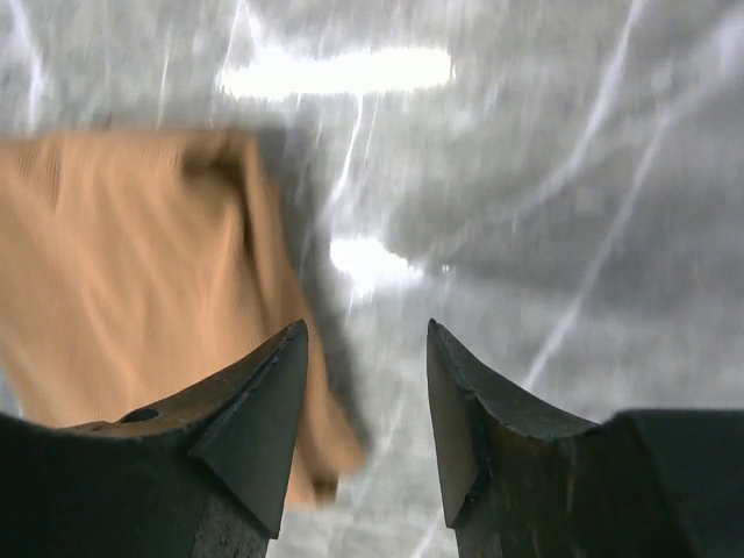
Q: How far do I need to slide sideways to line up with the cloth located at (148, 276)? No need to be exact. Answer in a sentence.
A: In the left-right direction, the cloth is displaced from the claw by 9 cm left.
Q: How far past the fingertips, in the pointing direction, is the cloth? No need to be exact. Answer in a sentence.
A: Counting only the direction the gripper points, the cloth is ahead of the jaw tips by 4 cm.
